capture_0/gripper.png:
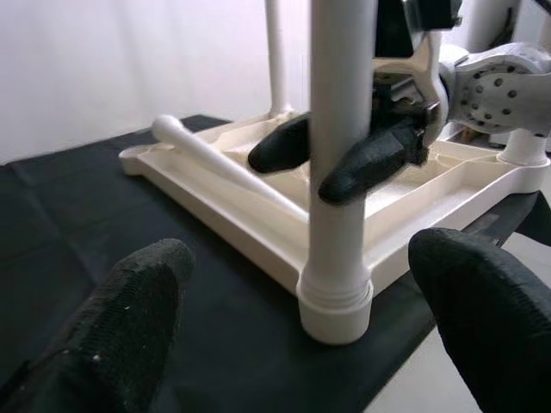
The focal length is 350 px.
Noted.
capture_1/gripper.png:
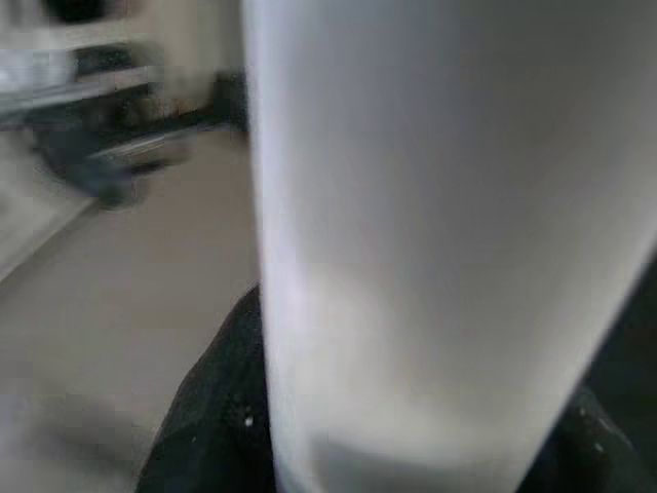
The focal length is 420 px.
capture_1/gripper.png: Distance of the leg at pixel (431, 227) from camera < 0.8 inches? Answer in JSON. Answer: {"result": false}
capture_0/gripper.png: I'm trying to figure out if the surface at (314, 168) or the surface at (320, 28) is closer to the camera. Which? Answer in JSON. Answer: {"result": "surface at (320, 28)"}
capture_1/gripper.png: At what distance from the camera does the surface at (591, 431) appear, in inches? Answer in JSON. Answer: {"result_in": 2.4}
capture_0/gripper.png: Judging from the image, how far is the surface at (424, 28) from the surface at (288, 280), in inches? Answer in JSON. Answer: {"result_in": 7.6}
